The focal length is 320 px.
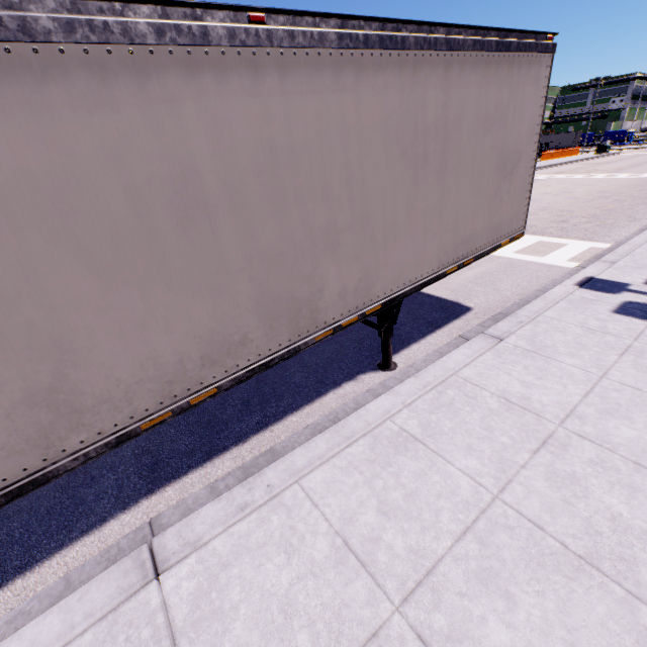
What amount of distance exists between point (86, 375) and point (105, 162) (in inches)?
59.0

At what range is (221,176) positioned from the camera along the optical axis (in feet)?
8.25

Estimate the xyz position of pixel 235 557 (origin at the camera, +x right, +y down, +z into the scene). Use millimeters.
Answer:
(-693, 1833, 2533)

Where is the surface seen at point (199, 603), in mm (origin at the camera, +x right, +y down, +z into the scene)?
(-875, 1975, 2285)

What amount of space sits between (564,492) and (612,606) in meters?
0.81

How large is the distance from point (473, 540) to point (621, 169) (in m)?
39.4

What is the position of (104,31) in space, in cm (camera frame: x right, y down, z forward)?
(-127, -169, 188)

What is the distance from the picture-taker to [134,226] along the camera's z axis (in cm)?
228

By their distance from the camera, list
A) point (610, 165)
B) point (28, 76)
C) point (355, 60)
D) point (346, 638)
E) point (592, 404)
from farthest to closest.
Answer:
point (610, 165) > point (592, 404) > point (355, 60) > point (346, 638) > point (28, 76)

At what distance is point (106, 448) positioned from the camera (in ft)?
8.61

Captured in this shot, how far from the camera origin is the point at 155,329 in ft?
8.46

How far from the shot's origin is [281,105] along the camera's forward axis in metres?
2.62

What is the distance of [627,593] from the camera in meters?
2.13

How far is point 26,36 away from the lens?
5.61ft

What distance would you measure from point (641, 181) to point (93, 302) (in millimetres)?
30331

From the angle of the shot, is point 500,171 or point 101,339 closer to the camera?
point 101,339

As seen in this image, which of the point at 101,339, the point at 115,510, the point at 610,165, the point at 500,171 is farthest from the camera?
the point at 610,165

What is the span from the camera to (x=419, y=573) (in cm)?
233

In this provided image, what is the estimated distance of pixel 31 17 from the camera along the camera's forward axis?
1.70 meters

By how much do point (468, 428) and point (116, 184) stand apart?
383cm

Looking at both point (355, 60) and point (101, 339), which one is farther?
point (355, 60)

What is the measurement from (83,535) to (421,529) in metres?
3.16

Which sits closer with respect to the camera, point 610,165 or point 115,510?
point 115,510
